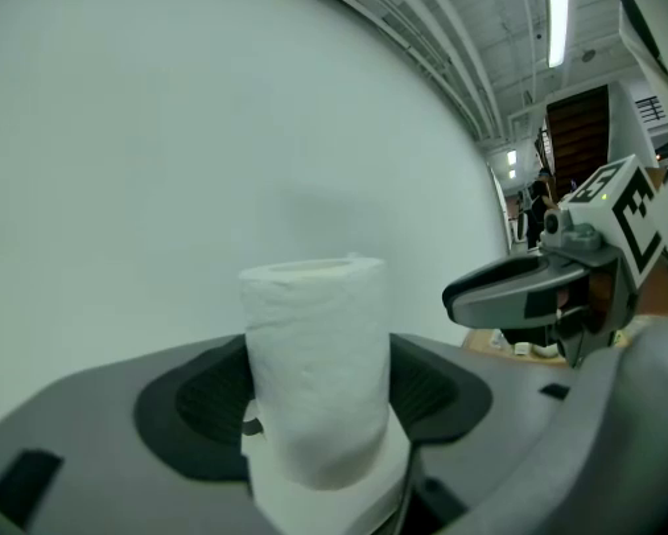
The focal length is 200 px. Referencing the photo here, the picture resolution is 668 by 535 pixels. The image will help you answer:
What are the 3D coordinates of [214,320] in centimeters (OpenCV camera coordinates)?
(-15.7, 7.5, 23.9)

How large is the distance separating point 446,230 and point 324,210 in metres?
0.71

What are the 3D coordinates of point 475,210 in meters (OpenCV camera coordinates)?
(1.166, -0.429, 1.414)

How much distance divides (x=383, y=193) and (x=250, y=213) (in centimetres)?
38.0

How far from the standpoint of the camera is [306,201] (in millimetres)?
349

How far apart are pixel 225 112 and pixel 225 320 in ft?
1.09

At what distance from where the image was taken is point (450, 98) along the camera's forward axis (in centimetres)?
160.7

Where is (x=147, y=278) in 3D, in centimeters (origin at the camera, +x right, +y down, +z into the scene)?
(-22.3, 2.0, 18.4)

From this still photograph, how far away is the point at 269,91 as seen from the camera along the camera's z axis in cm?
29.8

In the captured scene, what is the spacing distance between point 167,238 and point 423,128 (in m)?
1.17

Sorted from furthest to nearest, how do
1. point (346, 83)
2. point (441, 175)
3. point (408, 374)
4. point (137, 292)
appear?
point (441, 175)
point (346, 83)
point (137, 292)
point (408, 374)

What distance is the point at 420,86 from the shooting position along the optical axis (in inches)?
40.59

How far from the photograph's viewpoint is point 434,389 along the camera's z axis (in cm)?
5.9

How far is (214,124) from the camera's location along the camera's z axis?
0.763ft

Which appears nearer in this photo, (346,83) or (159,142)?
(159,142)

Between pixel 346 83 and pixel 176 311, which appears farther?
pixel 346 83

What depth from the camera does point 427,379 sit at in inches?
2.48

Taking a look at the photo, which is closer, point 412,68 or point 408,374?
point 408,374

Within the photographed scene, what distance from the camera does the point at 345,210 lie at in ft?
1.35

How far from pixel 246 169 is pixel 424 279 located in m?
0.60

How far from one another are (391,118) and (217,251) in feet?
2.53

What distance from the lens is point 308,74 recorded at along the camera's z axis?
1.205ft

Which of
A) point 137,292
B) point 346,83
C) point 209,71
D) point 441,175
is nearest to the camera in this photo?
point 137,292
